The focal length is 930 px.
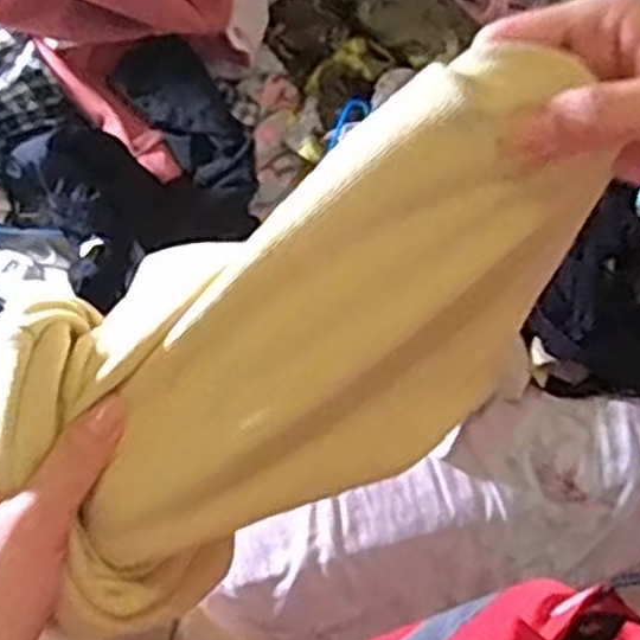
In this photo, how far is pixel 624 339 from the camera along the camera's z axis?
3.383 feet

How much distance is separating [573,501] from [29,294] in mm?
609

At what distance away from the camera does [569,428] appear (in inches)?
40.88

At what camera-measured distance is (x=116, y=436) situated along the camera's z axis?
350 millimetres

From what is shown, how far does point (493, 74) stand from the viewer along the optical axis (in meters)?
0.32

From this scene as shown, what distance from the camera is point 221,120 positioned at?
3.264 ft

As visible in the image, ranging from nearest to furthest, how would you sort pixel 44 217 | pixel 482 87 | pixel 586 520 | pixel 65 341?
pixel 482 87 < pixel 65 341 < pixel 44 217 < pixel 586 520

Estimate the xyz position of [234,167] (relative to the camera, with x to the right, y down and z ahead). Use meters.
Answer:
(-0.093, -0.164, 0.987)

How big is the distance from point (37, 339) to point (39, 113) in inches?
25.73

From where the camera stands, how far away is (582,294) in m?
1.01

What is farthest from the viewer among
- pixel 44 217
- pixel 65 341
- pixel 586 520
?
pixel 586 520

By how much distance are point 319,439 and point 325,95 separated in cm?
73.5

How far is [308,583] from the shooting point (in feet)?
3.13

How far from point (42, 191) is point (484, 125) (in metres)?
0.70

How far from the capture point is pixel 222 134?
3.243 feet

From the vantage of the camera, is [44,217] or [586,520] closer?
[44,217]

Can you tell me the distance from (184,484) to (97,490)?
0.111 feet

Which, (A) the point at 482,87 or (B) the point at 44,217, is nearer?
(A) the point at 482,87

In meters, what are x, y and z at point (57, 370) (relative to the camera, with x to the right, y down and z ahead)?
(-0.102, 0.020, 0.354)

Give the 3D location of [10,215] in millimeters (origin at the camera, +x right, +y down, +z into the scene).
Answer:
(-338, -114, 974)

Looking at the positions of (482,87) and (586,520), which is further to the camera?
(586,520)

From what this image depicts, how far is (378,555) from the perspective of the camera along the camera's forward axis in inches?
38.63
